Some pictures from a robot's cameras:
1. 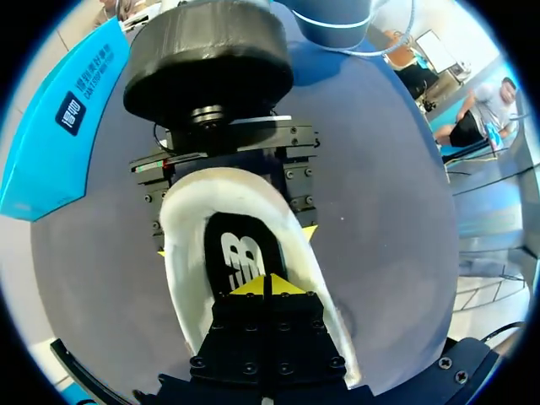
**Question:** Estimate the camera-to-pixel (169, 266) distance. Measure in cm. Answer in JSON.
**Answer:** {"estimate_cm": 7.7}

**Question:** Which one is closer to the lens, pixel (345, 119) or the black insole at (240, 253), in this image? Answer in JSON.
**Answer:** {"estimate": "black insole at (240, 253)"}

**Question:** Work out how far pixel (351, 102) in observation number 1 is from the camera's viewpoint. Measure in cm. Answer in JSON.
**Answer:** {"estimate_cm": 21.7}

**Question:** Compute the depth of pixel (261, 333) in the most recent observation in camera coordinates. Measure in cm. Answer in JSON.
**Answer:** {"estimate_cm": 6.2}

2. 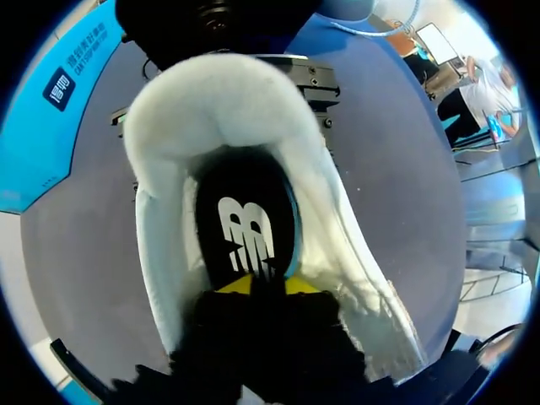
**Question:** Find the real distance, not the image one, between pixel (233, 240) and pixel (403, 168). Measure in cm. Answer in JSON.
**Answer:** {"estimate_cm": 20.8}

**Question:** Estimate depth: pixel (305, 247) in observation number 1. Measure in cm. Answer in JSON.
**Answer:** {"estimate_cm": 8.5}

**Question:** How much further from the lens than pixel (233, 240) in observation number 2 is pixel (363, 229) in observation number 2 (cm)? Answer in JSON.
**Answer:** {"estimate_cm": 5.1}

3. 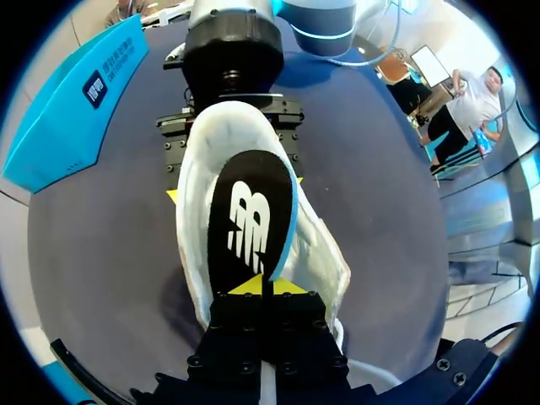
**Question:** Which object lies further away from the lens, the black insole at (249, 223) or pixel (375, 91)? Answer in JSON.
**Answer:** {"estimate": "pixel (375, 91)"}

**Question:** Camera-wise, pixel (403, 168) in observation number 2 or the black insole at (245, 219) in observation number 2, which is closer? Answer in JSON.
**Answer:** {"estimate": "black insole at (245, 219) in observation number 2"}

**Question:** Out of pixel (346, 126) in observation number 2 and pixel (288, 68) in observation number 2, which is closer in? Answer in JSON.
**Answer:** {"estimate": "pixel (288, 68) in observation number 2"}

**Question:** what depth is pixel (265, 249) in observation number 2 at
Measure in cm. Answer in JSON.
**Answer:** {"estimate_cm": 10.1}

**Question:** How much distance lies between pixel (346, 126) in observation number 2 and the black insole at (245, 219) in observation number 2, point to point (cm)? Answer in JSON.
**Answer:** {"estimate_cm": 14.6}

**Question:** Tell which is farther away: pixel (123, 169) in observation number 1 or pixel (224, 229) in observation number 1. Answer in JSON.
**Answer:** {"estimate": "pixel (123, 169) in observation number 1"}

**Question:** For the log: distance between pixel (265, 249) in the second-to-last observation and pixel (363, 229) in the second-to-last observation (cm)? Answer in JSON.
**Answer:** {"estimate_cm": 10.4}

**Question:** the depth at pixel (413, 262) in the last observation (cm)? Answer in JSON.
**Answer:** {"estimate_cm": 21.3}

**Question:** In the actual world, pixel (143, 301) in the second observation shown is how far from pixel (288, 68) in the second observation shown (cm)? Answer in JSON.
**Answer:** {"estimate_cm": 20.7}

